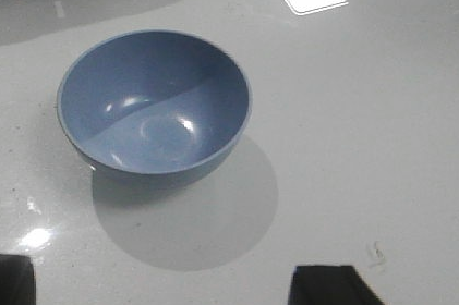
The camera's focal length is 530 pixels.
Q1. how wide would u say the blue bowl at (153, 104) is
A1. Approx. 13.1 cm.

